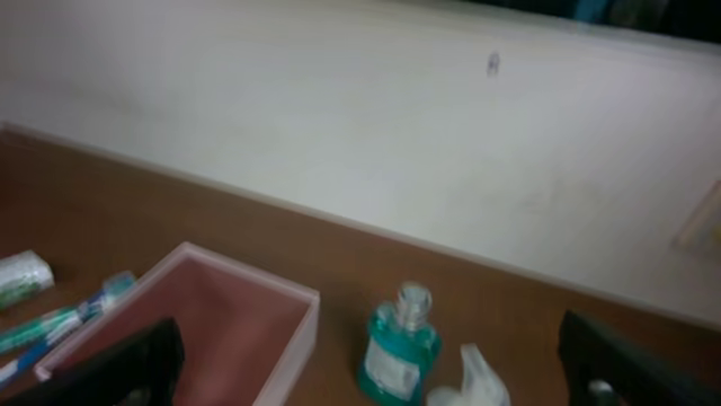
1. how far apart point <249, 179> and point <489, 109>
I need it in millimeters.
about 467 mm
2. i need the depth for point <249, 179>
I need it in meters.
about 0.738 m
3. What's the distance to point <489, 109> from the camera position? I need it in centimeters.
about 53.9 cm
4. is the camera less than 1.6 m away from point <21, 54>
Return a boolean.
true
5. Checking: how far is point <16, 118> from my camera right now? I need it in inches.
about 33.1 in
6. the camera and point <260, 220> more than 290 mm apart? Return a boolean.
true
